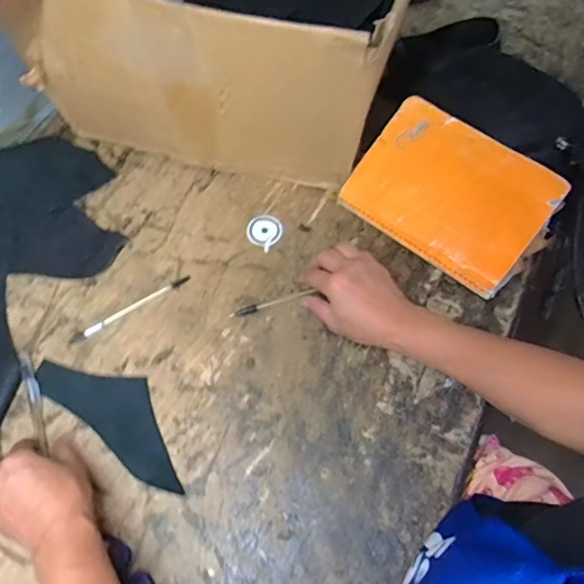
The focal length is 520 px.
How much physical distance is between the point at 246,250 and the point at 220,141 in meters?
0.12

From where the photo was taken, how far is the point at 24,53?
19.56 inches

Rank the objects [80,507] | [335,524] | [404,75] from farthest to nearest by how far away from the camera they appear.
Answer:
[404,75], [335,524], [80,507]

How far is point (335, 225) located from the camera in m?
0.59

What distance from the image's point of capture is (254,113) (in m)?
0.52

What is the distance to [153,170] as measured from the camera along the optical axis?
63.2 cm

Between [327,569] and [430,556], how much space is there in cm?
9.8

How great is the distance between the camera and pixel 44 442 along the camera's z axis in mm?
493

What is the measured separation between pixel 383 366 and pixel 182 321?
0.21 m

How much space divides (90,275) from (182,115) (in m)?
0.20

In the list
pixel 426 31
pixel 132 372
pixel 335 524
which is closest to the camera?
pixel 335 524

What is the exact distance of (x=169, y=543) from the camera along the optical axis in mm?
455

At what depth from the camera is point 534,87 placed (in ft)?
1.84

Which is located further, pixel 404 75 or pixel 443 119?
pixel 404 75

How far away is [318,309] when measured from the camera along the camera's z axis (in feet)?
1.73

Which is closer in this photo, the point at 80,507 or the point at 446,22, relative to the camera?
the point at 80,507

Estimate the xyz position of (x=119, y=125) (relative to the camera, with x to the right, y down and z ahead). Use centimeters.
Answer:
(-19.9, -19.2, 59.4)

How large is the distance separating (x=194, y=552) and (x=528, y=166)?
48.6cm

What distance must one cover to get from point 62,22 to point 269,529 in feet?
1.58

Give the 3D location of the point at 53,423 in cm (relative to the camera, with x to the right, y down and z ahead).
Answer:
(-23.1, 12.7, 50.3)

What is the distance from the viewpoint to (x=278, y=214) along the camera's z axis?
601mm

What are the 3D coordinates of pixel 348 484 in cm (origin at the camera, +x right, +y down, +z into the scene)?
(5.2, 17.6, 47.2)

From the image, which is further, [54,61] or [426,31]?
[426,31]
